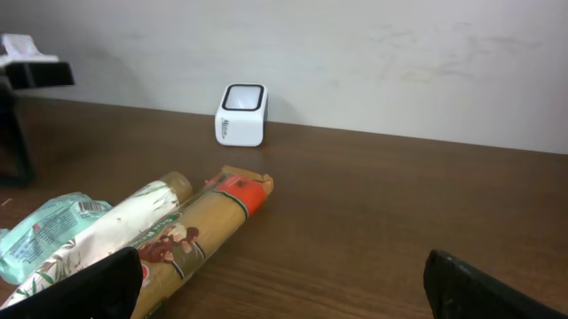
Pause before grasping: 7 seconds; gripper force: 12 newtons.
> I wonder if the spot at column 205, row 225 is further away from the camera than the spot at column 241, row 116.
no
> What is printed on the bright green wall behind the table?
The wall isn't bright green; it is a pale, whitish colour with no clear print on it.
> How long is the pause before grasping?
The pause before grasping is 7 seconds.
> Is point column 180, row 276 nearer to the point the photo was taken from than point column 478, row 30?
yes
> How far away from the viewer does point column 80, row 281 sit? Roughly is fine. Spell it out.
three inches
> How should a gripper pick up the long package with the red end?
Grip it gently around the middle so the package isn't crushed or torn.
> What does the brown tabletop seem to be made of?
It seems to be made of wood or a wood-look material.
> What is the depth value of point column 193, row 182? Roughly is fine. Spell it out.
eighteen inches
